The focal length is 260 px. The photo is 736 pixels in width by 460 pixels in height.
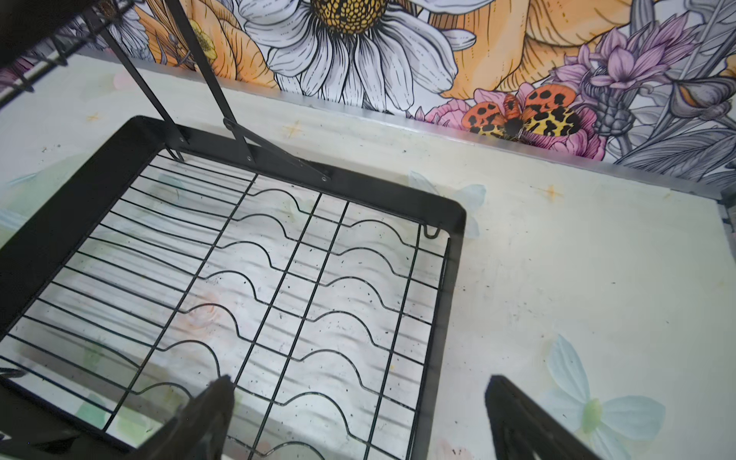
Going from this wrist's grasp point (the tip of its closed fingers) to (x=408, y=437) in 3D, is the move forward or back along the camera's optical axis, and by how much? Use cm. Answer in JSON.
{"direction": "forward", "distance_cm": 13.5}

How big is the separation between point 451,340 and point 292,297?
0.172 meters

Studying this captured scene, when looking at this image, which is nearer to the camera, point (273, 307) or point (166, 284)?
point (273, 307)

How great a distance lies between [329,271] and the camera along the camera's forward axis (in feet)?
0.923

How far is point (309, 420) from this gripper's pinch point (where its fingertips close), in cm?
17.9

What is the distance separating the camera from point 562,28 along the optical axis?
279 mm

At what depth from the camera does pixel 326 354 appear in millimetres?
254

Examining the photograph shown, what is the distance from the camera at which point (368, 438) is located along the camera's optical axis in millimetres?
229

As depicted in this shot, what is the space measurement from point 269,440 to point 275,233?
19.1 centimetres

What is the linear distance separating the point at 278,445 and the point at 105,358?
201 mm

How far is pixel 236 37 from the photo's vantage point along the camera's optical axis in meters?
0.405

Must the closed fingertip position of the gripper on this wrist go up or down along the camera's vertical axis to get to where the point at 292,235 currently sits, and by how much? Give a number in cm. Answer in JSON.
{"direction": "up", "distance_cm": 5.9}

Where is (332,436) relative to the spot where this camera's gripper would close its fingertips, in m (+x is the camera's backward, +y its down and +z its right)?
(-0.136, 0.111, -0.025)

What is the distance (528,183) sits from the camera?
34.9 centimetres

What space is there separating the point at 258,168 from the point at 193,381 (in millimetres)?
226

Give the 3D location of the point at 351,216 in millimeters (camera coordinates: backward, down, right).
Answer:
(-301, -29, -11)

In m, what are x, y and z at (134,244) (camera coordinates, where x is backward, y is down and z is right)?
(-0.313, 0.000, -0.275)

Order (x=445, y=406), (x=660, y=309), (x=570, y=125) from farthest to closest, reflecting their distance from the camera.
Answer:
(x=570, y=125) → (x=660, y=309) → (x=445, y=406)

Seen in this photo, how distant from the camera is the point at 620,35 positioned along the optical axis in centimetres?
27.0

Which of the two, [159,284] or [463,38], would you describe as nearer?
[159,284]

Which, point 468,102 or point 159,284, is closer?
point 159,284

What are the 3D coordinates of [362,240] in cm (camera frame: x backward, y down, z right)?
(-28.8, -0.3, 0.1)

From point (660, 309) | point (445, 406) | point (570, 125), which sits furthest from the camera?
point (570, 125)

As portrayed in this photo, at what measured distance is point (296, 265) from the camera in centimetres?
28.7

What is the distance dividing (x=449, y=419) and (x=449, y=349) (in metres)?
0.057

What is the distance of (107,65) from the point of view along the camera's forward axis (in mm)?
472

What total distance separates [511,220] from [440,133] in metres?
0.172
